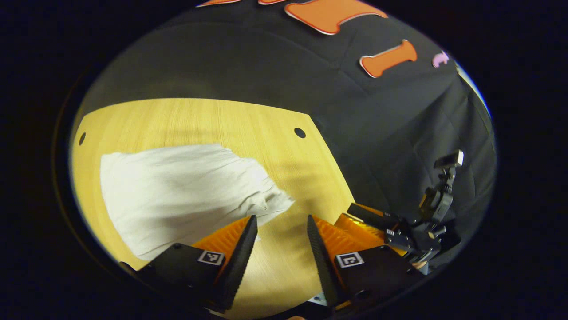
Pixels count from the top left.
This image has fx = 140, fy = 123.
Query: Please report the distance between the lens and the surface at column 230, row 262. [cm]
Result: Depth: 6.6 cm.
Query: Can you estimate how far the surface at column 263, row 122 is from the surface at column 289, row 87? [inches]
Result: Roughly 6.3 in in a straight line.
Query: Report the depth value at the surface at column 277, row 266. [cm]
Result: 23.2 cm from the camera.
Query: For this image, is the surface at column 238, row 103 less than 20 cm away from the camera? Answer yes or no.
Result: no
